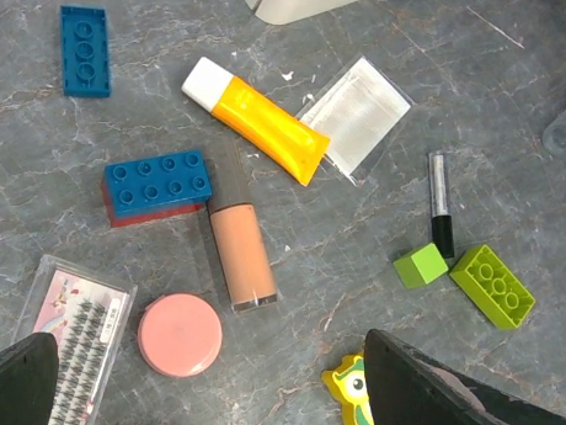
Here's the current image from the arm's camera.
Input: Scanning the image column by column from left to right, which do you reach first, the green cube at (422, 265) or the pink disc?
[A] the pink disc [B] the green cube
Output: A
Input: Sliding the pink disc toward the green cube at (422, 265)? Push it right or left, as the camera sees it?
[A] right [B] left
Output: A
